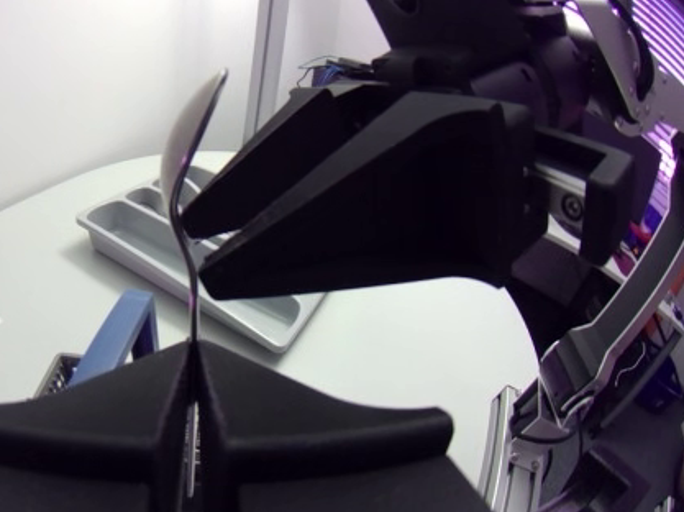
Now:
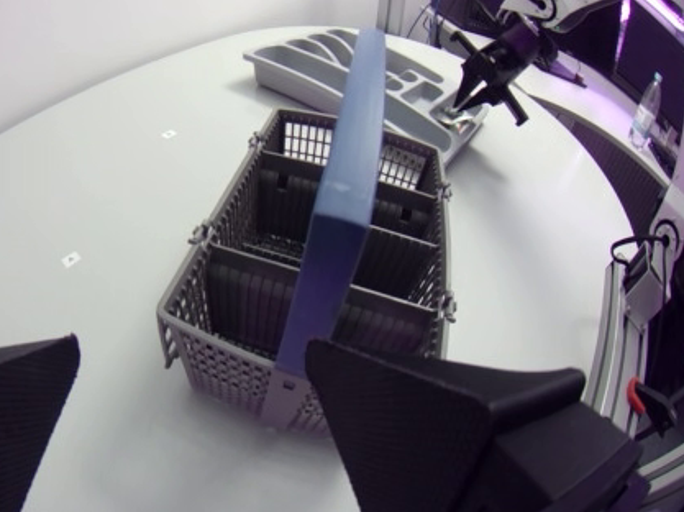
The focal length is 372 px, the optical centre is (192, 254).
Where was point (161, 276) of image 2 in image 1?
out of view
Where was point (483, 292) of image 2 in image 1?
hidden
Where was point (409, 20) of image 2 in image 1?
hidden
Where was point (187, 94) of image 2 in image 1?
[22, 263]
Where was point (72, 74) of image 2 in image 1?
out of view
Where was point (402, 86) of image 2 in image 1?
hidden
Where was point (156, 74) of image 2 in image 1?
out of view
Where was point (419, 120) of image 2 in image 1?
hidden
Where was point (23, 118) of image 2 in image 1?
out of view
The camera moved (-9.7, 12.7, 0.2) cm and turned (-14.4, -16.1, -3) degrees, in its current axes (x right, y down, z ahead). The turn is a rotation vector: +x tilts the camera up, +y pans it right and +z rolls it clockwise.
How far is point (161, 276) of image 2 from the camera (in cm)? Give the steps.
Same point in image 1: out of view, so can't triangulate
Depth ≈ 34.7 cm
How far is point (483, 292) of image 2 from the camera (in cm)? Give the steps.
Same point in image 1: hidden, so can't triangulate
Depth ≈ 29.0 cm
